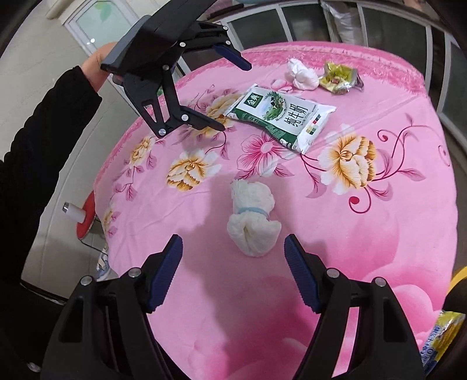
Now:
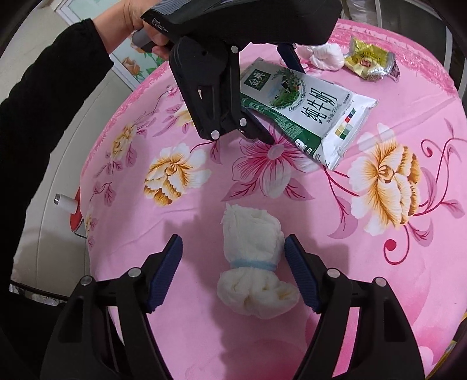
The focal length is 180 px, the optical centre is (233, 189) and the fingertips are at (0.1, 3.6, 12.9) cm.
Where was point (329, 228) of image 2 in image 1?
[306, 192]
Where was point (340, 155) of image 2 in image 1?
[309, 144]
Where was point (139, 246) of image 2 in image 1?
[163, 224]
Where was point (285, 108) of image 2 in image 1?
[273, 119]
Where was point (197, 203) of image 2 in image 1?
[212, 187]
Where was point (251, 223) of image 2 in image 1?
[251, 187]
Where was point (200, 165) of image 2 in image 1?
[213, 162]
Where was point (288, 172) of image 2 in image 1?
[276, 160]
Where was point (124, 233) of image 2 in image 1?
[149, 217]
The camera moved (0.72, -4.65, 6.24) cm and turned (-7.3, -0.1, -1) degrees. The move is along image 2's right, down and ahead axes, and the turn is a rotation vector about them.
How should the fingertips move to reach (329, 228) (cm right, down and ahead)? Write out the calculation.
In image 1: (306, 192)
Lens distortion: too large to triangulate
Depth by eye ≈ 11.4 cm
Right of the camera ≈ 6.9 cm
Down from the camera ≈ 2.8 cm
From the fingertips = (right, down, depth) - fingertips = (6.9, 2.8, 11.4) - (0.1, 3.6, 12.9) = (6.8, -0.8, -1.5) cm
Between the fingers? no
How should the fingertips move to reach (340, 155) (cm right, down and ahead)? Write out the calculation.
In image 1: (309, 144)
Lens distortion: noticeable, but triangulation still works here
Corrected for the turn = (309, 144) rotated by (7.3, 0.1, 1) degrees = (314, 120)
Parallax in y = 120 - 155 = -35 px
Pixels from centre = 120 - 189 = -69 px
Depth = (focal length × move down - pixels from centre × move ahead) / parallax = (180 × (-4.65) - (-69) × 6.24) / (-35) = (-837 - (-430.56)) / (-35) = -406.44 / (-35) = 11.6 cm
Right of the camera ≈ 8.0 cm
Down from the camera ≈ -2.6 cm
From the fingertips = (right, down, depth) - fingertips = (8.0, -2.6, 11.6) - (0.1, 3.6, 12.9) = (7.9, -6.2, -1.3) cm
Between the fingers? no
